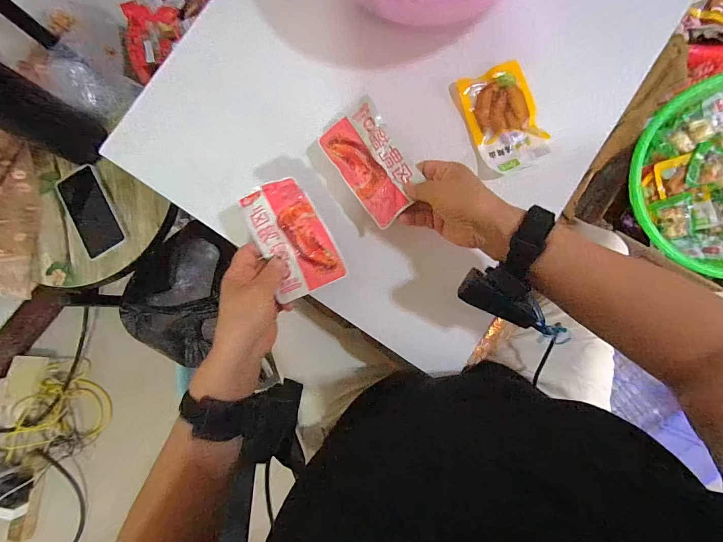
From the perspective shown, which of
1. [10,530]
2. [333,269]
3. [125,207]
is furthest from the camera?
[10,530]

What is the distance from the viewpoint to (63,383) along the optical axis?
3.138 ft

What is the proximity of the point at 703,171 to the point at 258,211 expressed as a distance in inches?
30.64

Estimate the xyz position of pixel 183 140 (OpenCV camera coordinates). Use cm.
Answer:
(-23.8, -17.5, 46.7)

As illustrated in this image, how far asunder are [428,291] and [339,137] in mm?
210

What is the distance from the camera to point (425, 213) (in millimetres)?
379

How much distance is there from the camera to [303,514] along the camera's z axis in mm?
403

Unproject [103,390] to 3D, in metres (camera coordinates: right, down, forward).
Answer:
(-0.737, 0.341, 0.996)

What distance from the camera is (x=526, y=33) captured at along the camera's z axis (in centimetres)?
44.3

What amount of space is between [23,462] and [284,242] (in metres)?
1.103

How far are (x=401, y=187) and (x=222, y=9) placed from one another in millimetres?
371

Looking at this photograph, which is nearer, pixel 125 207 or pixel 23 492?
pixel 125 207

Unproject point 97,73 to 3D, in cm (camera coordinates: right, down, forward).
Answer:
(-44.0, -32.8, 58.1)

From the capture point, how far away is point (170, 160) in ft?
1.521

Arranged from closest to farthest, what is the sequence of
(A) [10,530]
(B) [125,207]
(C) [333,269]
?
(C) [333,269] < (B) [125,207] < (A) [10,530]

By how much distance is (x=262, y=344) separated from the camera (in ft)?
1.133

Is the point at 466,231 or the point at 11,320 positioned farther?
the point at 11,320

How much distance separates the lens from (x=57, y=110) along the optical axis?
53.2cm

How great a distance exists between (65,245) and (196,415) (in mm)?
486

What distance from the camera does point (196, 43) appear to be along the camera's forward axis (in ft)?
1.568

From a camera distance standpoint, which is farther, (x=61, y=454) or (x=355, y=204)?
(x=61, y=454)

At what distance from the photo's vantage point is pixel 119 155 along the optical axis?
0.466 metres

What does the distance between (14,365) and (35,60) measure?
2.650ft
